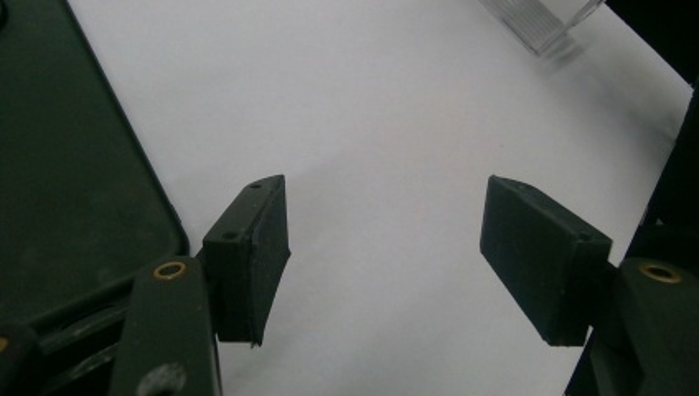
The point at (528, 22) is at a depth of 0.344 metres.
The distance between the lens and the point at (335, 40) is 0.232 metres.
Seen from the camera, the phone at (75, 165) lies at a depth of 0.132 metres.
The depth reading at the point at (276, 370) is 0.139 metres.
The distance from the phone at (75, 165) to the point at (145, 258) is 0.045 metres.
